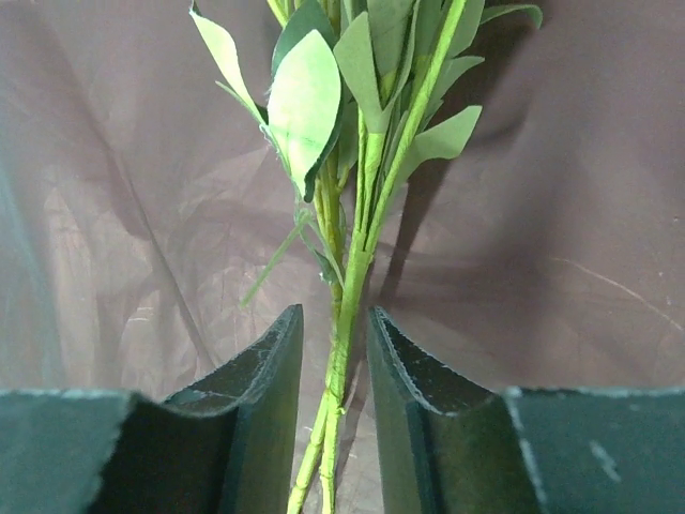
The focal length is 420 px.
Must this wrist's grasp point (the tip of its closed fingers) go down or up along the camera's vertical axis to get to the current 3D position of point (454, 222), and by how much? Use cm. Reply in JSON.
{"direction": "up", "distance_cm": 3.3}

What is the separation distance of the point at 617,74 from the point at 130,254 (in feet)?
0.701

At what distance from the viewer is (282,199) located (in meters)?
0.172

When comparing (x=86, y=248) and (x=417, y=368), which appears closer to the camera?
(x=417, y=368)

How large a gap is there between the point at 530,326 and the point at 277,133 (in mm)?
103

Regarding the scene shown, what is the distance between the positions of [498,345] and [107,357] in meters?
0.198

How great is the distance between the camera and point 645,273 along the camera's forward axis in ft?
0.410

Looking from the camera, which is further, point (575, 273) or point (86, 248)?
point (86, 248)

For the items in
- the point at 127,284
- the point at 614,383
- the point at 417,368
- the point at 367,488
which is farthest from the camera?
the point at 127,284

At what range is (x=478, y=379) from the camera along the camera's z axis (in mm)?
149

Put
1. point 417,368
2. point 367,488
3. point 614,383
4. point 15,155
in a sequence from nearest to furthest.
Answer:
point 417,368
point 614,383
point 367,488
point 15,155

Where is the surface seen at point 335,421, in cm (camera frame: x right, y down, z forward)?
(-0.2, 6.2, 15.7)

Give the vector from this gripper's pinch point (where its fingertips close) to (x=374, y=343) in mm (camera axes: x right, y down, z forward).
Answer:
(12, 4, -27)

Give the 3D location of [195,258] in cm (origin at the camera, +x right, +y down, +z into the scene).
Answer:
(-6.7, 0.0, 19.4)

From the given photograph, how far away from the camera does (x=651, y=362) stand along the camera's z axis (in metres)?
0.127

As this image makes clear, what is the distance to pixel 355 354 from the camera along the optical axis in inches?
6.57

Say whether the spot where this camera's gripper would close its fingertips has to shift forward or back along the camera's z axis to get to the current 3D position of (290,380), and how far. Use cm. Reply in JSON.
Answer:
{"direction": "back", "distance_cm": 4.1}

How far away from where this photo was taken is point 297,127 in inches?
4.77

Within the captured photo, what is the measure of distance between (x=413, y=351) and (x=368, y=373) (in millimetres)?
70

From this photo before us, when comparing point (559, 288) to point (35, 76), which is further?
point (35, 76)

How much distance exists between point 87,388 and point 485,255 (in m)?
0.224

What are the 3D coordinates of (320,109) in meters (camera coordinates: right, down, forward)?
(-0.006, -0.042, 0.118)

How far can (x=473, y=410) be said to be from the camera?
0.131 feet

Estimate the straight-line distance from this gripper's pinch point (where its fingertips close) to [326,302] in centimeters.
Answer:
2.1

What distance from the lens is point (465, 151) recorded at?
142 millimetres

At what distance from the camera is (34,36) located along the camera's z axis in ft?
0.722

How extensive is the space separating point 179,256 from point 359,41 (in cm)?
13.8
